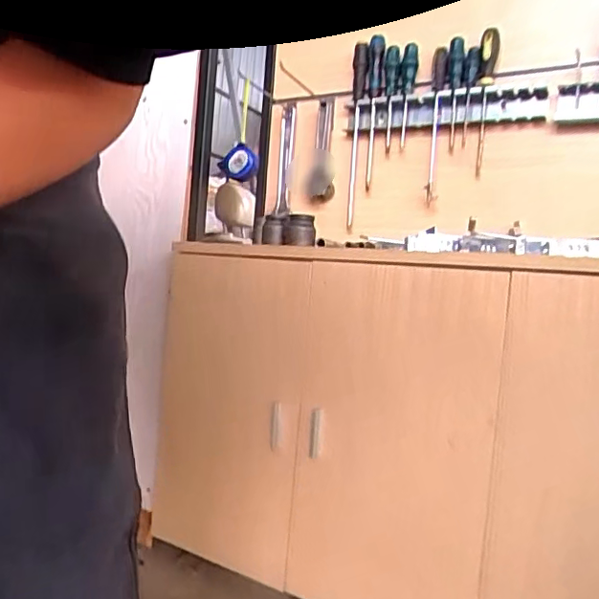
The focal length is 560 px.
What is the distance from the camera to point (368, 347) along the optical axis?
2.614ft

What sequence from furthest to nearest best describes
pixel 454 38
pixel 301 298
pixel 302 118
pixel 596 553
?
1. pixel 302 118
2. pixel 454 38
3. pixel 301 298
4. pixel 596 553

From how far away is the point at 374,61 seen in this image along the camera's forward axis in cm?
106.2

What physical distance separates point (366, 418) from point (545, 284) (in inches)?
11.79

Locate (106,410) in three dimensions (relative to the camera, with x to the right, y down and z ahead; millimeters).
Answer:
(-105, 60, 305)

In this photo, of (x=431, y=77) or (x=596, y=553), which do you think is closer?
(x=596, y=553)

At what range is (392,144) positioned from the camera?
3.452 feet

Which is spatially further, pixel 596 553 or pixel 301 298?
pixel 301 298

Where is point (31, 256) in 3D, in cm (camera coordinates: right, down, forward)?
(-13.5, -2.1, 28.0)

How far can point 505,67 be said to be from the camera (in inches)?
37.99

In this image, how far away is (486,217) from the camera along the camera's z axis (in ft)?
3.240

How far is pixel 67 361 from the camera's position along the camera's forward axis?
28.9 cm

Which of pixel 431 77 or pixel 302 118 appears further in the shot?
pixel 302 118

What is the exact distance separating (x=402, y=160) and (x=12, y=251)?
86.5 centimetres

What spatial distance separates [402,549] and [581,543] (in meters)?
0.222

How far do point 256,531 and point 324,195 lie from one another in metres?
0.635

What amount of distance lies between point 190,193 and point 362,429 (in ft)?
1.748

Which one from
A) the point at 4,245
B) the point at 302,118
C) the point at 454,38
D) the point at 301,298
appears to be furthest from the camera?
the point at 302,118

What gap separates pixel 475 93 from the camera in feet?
3.171

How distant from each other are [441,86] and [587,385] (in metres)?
0.583

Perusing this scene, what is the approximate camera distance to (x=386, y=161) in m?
1.060

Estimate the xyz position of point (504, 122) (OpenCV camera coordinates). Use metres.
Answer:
(0.349, -0.302, 0.950)

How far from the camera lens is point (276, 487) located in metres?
0.867
